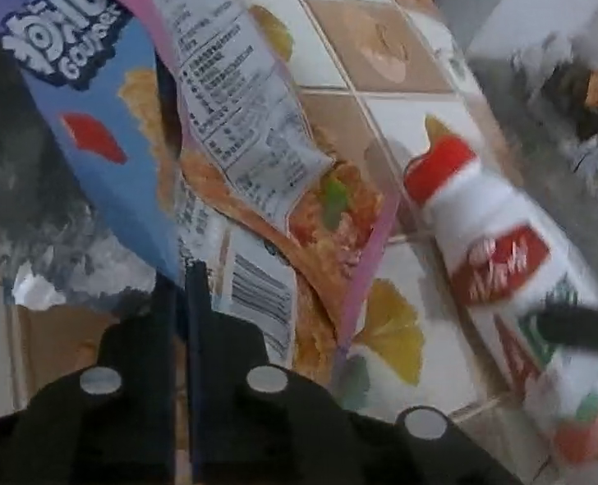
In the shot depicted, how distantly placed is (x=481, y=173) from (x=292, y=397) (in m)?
0.18

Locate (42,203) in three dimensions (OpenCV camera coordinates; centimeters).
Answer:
(-5.1, -0.7, 9.1)

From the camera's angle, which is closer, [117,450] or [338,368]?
[117,450]

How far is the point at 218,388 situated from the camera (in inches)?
3.21

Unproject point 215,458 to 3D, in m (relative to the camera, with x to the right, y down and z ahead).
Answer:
(-0.011, 0.032, 0.069)

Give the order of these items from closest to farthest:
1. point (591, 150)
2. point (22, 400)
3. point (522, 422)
point (22, 400)
point (522, 422)
point (591, 150)

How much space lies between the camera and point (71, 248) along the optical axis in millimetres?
94

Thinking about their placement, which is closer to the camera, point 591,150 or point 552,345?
point 552,345

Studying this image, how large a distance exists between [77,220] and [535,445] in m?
0.25

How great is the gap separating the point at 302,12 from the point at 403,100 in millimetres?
91

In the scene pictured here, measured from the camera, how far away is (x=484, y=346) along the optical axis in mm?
244

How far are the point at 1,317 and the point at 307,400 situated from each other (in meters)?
0.13

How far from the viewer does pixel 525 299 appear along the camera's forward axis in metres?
0.20

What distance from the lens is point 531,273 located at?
20.6 centimetres

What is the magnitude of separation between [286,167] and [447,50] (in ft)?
0.83

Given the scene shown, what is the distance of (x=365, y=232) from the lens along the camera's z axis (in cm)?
23.3

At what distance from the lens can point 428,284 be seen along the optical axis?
24.6 centimetres

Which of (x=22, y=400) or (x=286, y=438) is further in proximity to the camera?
(x=22, y=400)

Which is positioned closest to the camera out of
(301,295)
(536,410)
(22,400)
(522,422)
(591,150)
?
(22,400)

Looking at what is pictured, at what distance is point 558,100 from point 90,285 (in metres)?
1.44

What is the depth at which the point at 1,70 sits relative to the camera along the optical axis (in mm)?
85

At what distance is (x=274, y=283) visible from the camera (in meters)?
0.17

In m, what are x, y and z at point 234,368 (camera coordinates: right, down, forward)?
(-0.011, 0.022, 0.087)
